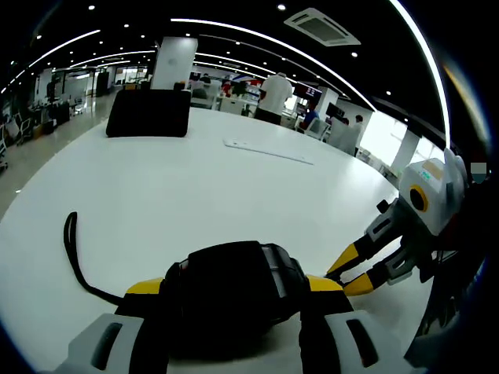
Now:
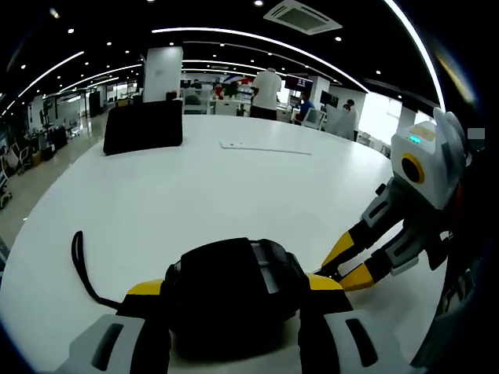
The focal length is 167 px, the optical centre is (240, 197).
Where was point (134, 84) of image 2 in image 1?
[144, 70]
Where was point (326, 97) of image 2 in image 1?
[333, 109]
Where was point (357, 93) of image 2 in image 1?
[363, 110]
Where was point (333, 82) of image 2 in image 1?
[342, 95]
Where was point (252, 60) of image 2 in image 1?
[265, 63]
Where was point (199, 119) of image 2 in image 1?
[205, 114]
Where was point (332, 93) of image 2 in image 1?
[339, 106]
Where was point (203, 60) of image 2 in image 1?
[216, 56]
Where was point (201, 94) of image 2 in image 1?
[209, 89]
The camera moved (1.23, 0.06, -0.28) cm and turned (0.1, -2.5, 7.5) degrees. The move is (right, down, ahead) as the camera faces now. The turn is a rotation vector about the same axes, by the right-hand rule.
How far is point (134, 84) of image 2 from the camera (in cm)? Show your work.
In image 1: (144, 70)
Lens distortion: too large to triangulate
Estimated depth: about 376.4 cm
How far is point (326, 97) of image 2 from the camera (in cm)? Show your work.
In image 1: (333, 109)
Lens distortion: too large to triangulate
Estimated depth: about 312.5 cm
